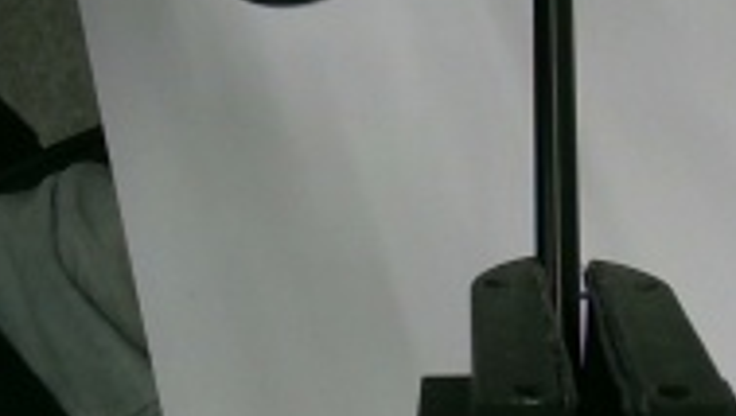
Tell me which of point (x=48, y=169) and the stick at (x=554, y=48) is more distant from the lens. point (x=48, y=169)
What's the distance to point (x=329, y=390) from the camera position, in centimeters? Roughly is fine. 21 centimeters
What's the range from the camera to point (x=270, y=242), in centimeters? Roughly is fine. 23 centimeters
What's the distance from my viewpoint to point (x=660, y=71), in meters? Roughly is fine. 0.22 meters
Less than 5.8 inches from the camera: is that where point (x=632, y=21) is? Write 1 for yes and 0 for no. 0
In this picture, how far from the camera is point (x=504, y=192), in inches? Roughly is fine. 9 inches
